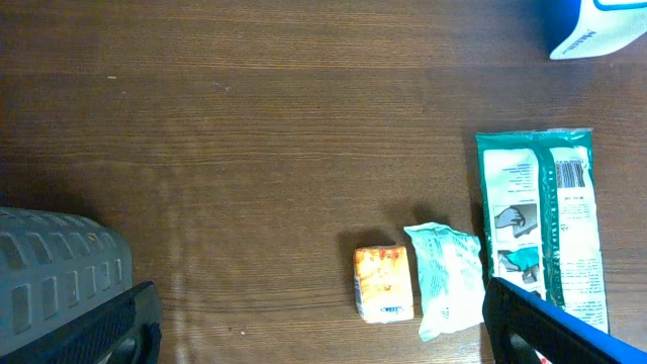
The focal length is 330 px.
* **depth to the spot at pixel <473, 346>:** 14.2 inches
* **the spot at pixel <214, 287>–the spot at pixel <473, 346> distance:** 11.5 inches
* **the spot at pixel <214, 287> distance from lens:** 13.8 inches
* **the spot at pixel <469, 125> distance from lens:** 14.9 inches
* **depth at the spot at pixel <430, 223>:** 13.3 inches
